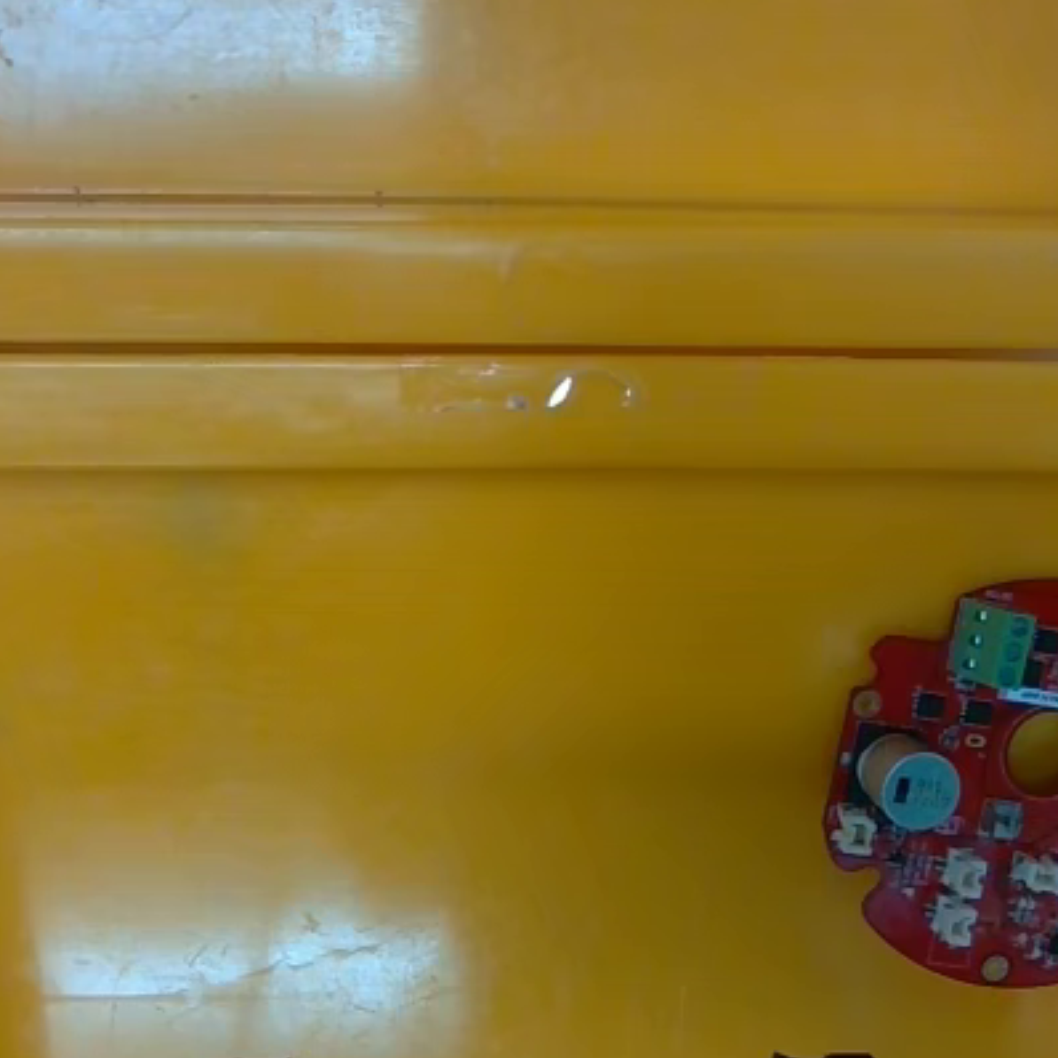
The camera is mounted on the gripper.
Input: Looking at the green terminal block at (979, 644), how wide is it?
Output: 16 mm
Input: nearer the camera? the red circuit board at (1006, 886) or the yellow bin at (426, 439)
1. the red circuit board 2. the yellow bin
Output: 2
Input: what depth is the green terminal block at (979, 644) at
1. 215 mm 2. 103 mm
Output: 1
